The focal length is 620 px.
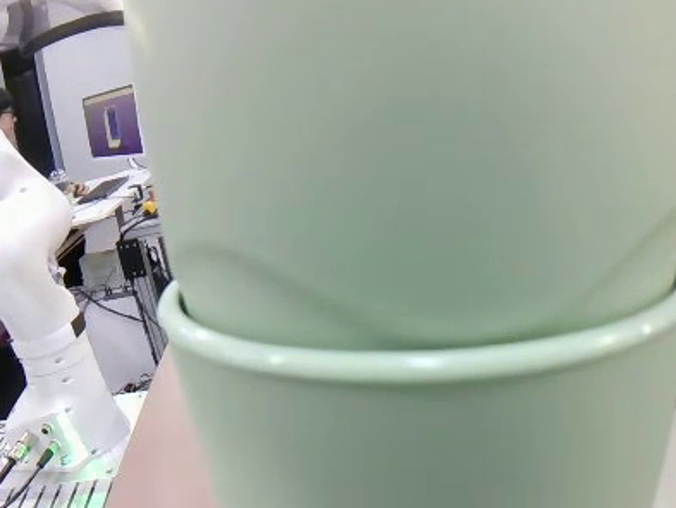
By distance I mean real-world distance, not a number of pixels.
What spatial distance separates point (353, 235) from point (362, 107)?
12 mm

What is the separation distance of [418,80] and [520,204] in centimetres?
1.5

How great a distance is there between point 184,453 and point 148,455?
0.042 m

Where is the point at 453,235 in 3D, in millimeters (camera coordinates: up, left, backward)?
(2, -11, -59)

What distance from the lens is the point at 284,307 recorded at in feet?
0.214

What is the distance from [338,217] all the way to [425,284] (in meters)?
0.011

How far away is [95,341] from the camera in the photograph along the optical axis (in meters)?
2.537

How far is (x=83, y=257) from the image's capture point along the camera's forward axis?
2567 mm

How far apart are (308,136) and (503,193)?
1.9cm

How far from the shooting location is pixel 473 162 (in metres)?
0.057

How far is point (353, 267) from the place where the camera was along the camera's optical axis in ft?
0.201

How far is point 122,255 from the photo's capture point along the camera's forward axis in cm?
244.4

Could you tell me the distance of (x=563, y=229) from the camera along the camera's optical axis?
0.194 ft

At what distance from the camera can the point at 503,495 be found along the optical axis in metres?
0.064

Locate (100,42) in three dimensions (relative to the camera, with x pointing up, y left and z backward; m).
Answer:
(1.300, 1.436, -3.411)

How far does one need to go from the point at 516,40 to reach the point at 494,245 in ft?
0.066

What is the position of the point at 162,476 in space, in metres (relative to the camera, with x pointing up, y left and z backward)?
(-0.218, 0.182, -0.578)

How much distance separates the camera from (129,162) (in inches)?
138.21
